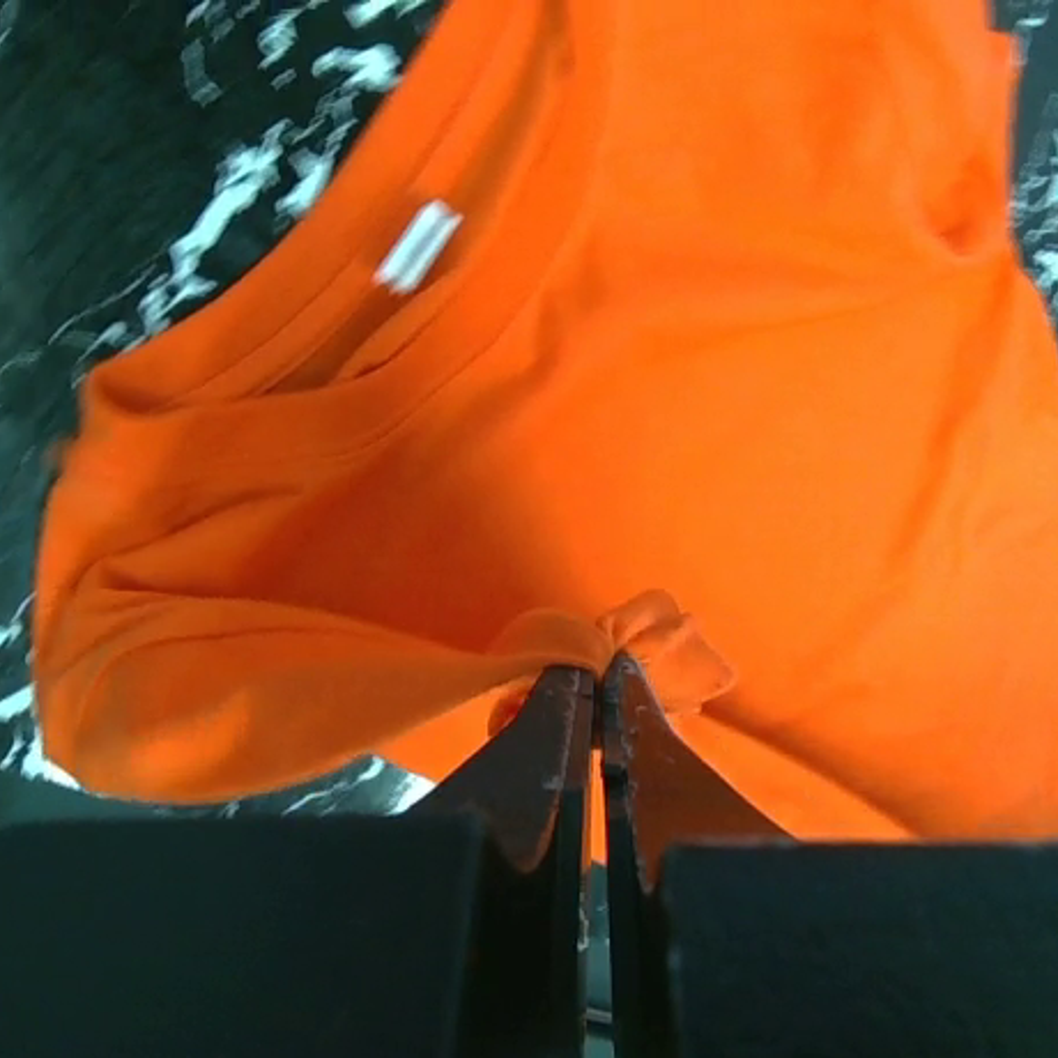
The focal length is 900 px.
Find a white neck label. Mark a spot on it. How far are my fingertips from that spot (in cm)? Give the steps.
Where the fingertips would meet: pixel (601, 677), depth ≈ 14.9 cm
White neck label: pixel (419, 244), depth ≈ 26.9 cm
Ahead = object depth - fingertip depth = 26.9 - 14.9 = 12.0 cm
Right of the fingertips ≈ -5.6 cm
Down from the fingertips ≈ -11.4 cm
Total distance = √(ahead² + right² + down²) = √(12.0² + (-5.6)² + (-11.4)²) = 17.5 cm
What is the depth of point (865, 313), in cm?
37.2
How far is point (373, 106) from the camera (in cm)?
25.9
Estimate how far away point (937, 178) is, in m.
0.360
